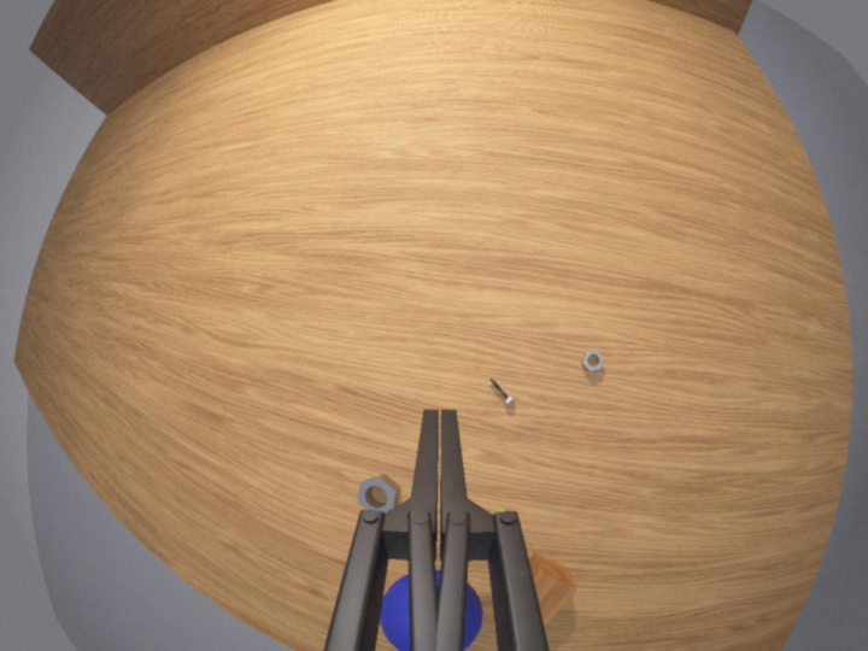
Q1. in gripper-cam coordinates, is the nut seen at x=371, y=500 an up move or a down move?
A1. Down.

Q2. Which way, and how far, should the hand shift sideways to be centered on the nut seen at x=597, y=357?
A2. 4.2 inches to the right.

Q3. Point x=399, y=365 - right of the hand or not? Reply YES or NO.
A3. NO.

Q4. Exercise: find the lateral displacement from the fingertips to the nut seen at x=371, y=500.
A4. 1.8 inches to the left.

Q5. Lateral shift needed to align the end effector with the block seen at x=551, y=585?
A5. 2.7 inches to the right.

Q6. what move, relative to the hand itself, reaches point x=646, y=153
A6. 7.5 inches to the right, 6.0 inches up, 6.6 inches forward.

